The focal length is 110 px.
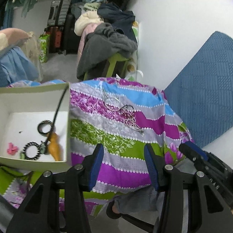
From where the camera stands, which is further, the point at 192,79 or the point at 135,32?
the point at 135,32

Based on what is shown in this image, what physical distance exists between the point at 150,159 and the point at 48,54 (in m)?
1.706

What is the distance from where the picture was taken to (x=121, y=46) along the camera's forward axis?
1.923 ft

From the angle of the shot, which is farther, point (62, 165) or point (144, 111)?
point (144, 111)

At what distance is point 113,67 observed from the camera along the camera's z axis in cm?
71.9

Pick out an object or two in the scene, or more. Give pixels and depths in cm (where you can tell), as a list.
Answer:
- striped cloth [125,161]: 26.9 cm
- black cord [58,108]
- pale green open box [66,100]: 26.3 cm
- silver hoop [113,103]
- pink clip [11,148]
- beaded bracelet [32,151]

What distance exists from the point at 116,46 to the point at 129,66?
28.8cm

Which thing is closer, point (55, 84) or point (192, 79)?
point (55, 84)

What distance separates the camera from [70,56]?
4.181ft

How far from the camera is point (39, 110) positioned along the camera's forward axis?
27.0 cm

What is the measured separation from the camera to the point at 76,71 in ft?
3.657

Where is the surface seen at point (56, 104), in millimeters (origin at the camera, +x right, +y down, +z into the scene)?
(-164, -33, 267)

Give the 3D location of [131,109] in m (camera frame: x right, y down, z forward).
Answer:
(0.053, -0.026, 0.392)

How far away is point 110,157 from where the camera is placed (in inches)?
10.16

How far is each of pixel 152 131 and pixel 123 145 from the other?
0.367 feet

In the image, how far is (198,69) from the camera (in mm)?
343

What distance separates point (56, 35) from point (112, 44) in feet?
3.654

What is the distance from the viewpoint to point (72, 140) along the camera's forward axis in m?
0.254
